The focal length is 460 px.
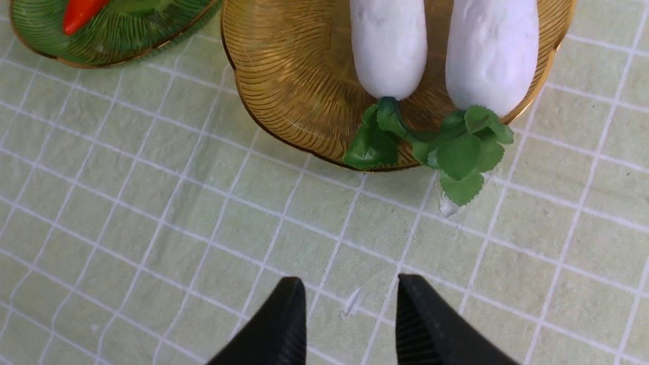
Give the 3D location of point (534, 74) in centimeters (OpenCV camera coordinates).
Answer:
(12.6, -7.3, 29.2)

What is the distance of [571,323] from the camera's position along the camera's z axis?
0.30m

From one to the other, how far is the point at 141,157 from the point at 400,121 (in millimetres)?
228

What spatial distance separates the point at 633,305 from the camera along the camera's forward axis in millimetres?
291

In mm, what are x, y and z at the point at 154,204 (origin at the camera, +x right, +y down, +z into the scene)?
(-150, 11, 386)

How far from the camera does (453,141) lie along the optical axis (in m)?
0.27

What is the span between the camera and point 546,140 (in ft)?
1.07

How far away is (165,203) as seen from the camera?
0.38 meters

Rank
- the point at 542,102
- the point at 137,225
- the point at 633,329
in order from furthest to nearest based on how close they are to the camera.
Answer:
the point at 137,225 → the point at 542,102 → the point at 633,329

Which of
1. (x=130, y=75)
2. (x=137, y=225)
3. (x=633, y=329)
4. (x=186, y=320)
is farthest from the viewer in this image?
(x=130, y=75)

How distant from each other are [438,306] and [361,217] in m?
0.25

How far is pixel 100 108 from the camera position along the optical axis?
16.53 inches

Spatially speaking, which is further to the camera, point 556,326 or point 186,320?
point 186,320

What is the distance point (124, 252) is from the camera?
0.38 metres

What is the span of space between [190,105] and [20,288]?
0.22 m

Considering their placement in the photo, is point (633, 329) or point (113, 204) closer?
point (633, 329)

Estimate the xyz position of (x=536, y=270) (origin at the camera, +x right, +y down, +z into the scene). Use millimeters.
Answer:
(135, 53, 308)

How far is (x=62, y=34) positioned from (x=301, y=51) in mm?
231

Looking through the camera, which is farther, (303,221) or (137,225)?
(137,225)

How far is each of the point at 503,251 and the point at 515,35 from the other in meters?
0.14

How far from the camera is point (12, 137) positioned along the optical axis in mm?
438

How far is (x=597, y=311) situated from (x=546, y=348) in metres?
0.04

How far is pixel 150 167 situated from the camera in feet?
1.29
